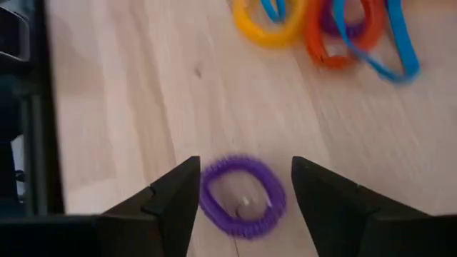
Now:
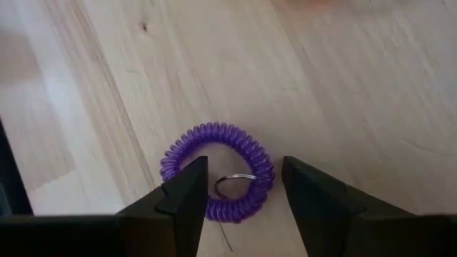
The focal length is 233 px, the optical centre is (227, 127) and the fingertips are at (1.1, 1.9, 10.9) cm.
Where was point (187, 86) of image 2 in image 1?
[225, 121]
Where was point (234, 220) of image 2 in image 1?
[248, 237]
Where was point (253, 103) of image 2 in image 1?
[276, 140]
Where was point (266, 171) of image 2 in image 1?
[280, 199]
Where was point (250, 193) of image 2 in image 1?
[265, 218]
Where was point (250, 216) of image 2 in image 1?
[262, 236]
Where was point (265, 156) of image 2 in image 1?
[280, 187]
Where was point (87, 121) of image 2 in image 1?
[135, 138]
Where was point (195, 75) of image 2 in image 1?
[232, 113]
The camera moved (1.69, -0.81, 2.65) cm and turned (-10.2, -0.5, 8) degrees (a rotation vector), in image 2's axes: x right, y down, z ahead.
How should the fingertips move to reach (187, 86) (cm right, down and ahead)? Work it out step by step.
Same point in image 1: (225, 121)
Lens distortion: small
Without the rotation = (225, 121) rotated by (10.2, 0.5, -8) degrees = (223, 79)
Parallax in x = 223 - 187 = 36 px
Pixels from centre = 223 - 227 = -4 px
Depth = (focal length * move right - pixels from centre * move ahead) / parallax = (233 * 1.69 - (-4) * 2.65) / 36 = (393.77 - (-10.6)) / 36 = 404.37 / 36 = 11.2 cm
Right of the camera = (x - centre x) * depth / focal length = (187 - 227) * 11.2 / 233 = -1.9 cm
Down from the camera = (y - centre y) * depth / focal length = (86 - 127) * 11.2 / 233 = -2.0 cm
Offset = (right, down, depth) - fingertips = (-1.9, -2.0, 11.2) - (1.1, 1.9, 10.9) = (-3.0, -3.9, 0.3) cm
Would closing now pinch that exact spot? no
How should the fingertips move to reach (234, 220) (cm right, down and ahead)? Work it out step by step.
Same point in image 1: (248, 237)
Lens distortion: small
Without the rotation = (248, 237) rotated by (10.2, 0.5, -8) degrees = (260, 186)
Parallax in y = 186 - 220 = -34 px
Pixels from centre = 186 - 127 = 59 px
Depth = (focal length * move down - pixels from centre * move ahead) / parallax = (233 * (-0.81) - 59 * 2.65) / (-34) = (-188.73 - 156.35) / (-34) = -345.08 / (-34) = 10.1 cm
Right of the camera = (x - centre x) * depth / focal length = (234 - 227) * 10.1 / 233 = 0.3 cm
Down from the camera = (y - centre y) * depth / focal length = (220 - 127) * 10.1 / 233 = 4.0 cm
Offset = (right, down, depth) - fingertips = (0.3, 4.0, 10.1) - (1.1, 1.9, 10.9) = (-0.8, 2.1, -0.8) cm
Would closing now pinch that exact spot? no
